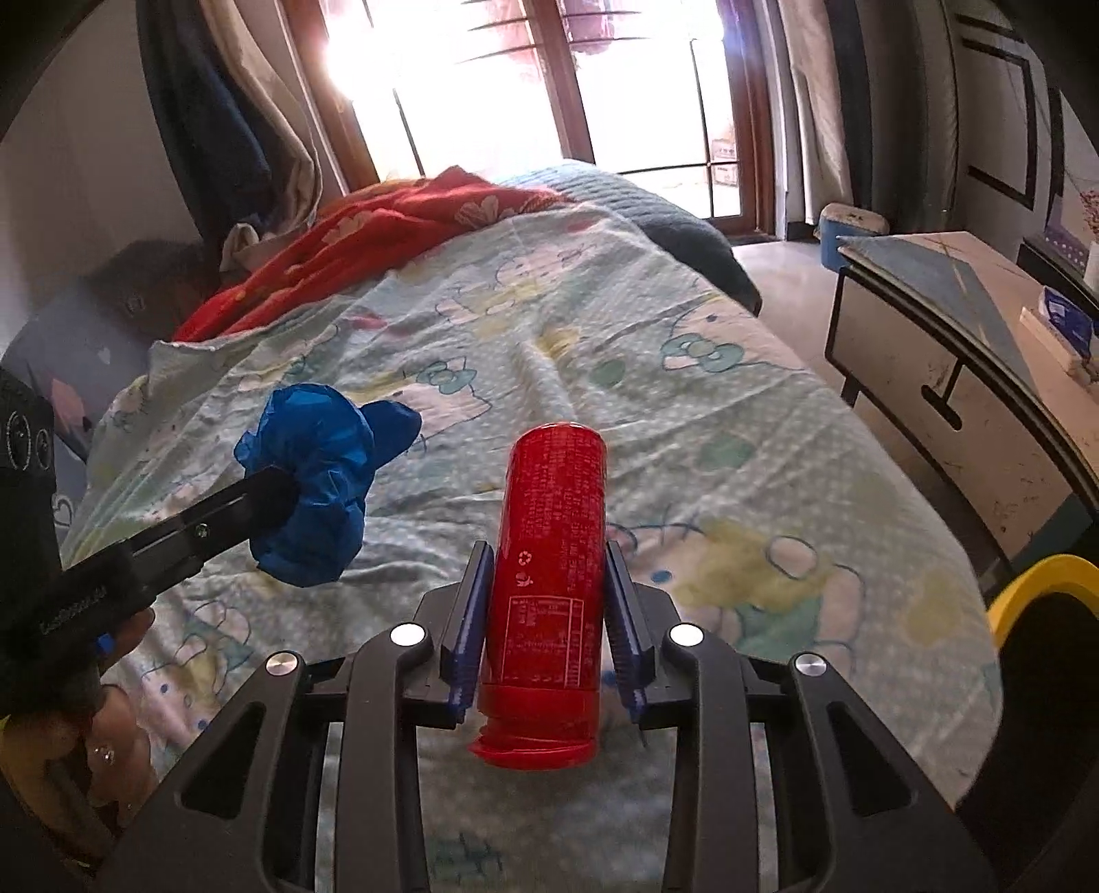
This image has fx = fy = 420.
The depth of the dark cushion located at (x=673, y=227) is 62.0 centimeters.
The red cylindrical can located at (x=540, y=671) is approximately 2.7 centimeters in width.
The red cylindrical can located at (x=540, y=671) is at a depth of 8.4 centimeters.
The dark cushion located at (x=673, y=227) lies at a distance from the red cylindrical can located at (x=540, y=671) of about 71.9 centimeters.
